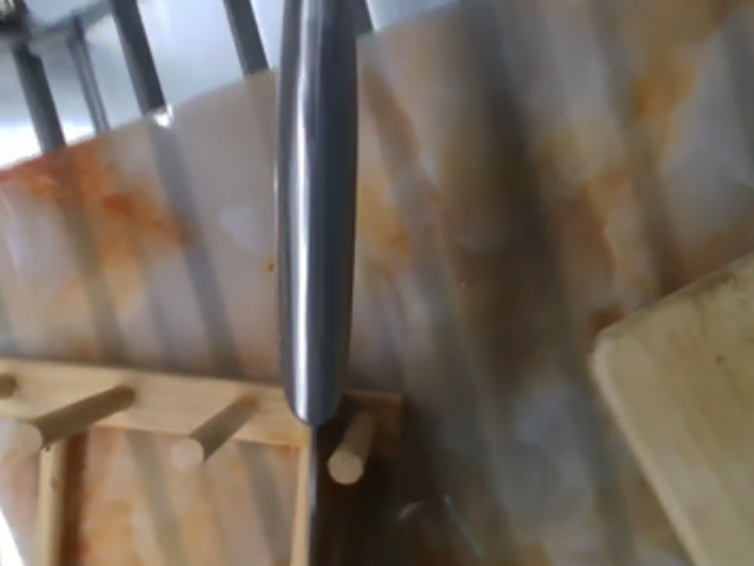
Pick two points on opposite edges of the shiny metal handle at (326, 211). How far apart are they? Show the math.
Physical size ≈ 2.0 cm
Edge pixels: (277, 211), (353, 211)
Size in pixels = 353 - 277 = 76 px
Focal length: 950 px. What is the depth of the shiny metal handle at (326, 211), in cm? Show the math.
Depth = focal length · physical size / size in pixels = 950 · 2.0 / 76 = 25.0 cm
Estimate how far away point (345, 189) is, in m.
0.25
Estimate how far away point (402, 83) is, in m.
0.34
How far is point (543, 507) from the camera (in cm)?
34.2
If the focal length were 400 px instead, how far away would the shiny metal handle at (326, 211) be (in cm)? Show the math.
Depth = focal length · physical size / size in pixels = 400 · 2.0 / 76 = 10.5 cm
